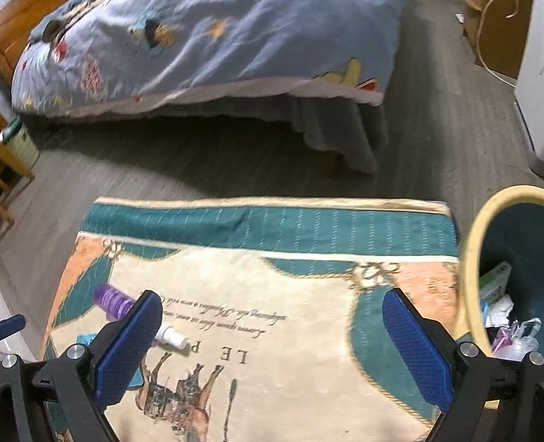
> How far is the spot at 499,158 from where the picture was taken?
55.2 cm
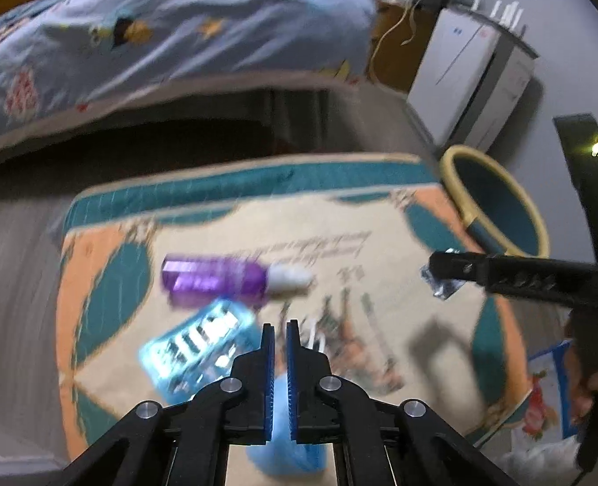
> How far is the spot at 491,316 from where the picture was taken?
26.6 cm
